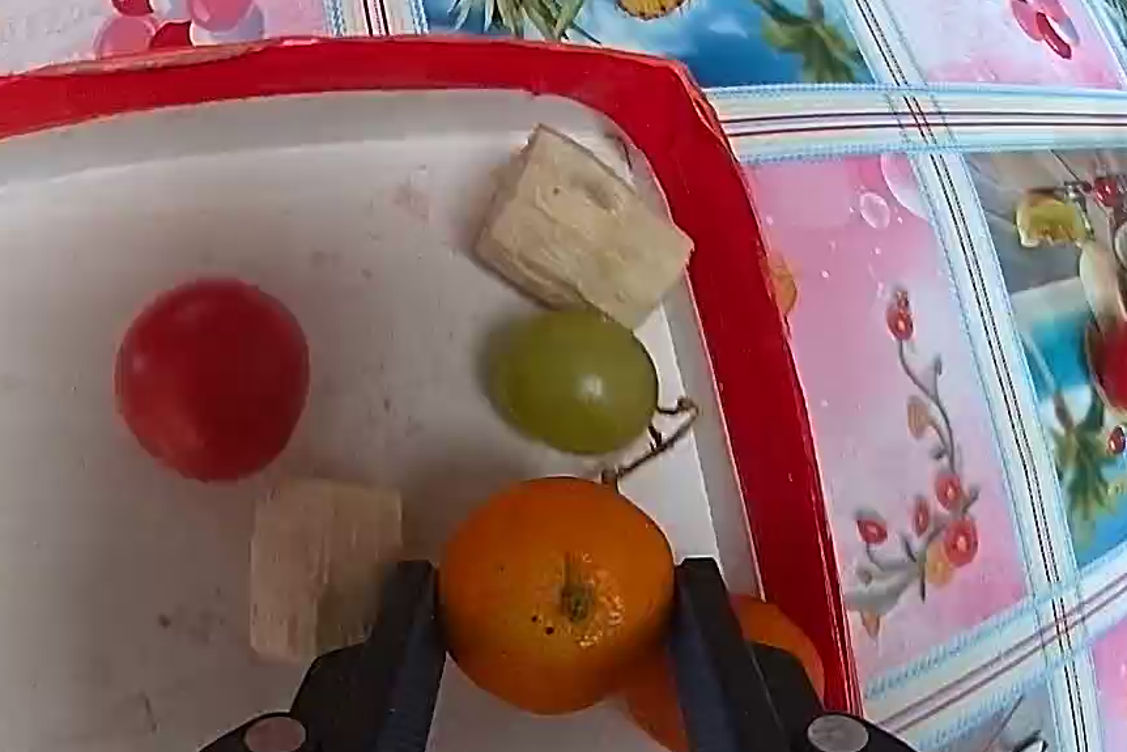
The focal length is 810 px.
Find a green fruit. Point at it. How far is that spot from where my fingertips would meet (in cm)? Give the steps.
Where the fingertips would meet: at (551, 584), depth: about 13.1 cm
Green fruit: at (575, 378), depth: about 13.8 cm
Forward = object depth - fingertip depth = 13.8 - 13.1 = 0.7 cm
Right of the fingertips: about 0.4 cm
Down from the fingertips: about -3.4 cm
Straight-line distance = sqrt(forward^2 + right^2 + down^2) = sqrt(0.7^2 + 0.4^2 + (-3.4)^2) = 3.5 cm
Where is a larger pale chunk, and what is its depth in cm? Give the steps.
Position in the image: (579, 229)
Edges: (499, 180), (662, 297)
Span in the image = sqrt((662 - 499)^2 + (297 - 180)^2) = 201 px
Physical span: about 3.6 cm
Distance = focal length * physical span / span in the image = 810 * 3.6 / 201 = 14.5 cm
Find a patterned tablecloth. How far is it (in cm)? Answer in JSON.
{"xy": [922, 368], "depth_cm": 18.9}
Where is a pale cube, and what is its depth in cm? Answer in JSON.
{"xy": [320, 566], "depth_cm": 11.8}
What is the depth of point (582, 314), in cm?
14.1
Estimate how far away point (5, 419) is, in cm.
12.4
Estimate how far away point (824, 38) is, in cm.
20.6
